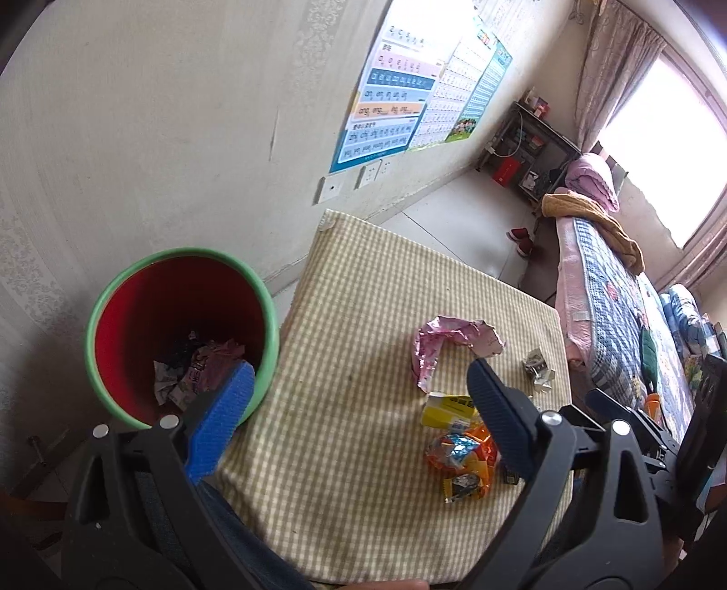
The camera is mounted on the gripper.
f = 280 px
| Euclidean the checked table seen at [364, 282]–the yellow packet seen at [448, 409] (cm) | 21.7 |
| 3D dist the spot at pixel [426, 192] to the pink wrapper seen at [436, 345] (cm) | 129.2 |
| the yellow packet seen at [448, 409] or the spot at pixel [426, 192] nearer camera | yellow packet seen at [448, 409] |
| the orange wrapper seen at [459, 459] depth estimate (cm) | 24.2 |
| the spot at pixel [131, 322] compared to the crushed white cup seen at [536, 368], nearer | spot at pixel [131, 322] |
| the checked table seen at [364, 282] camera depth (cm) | 41.5 |
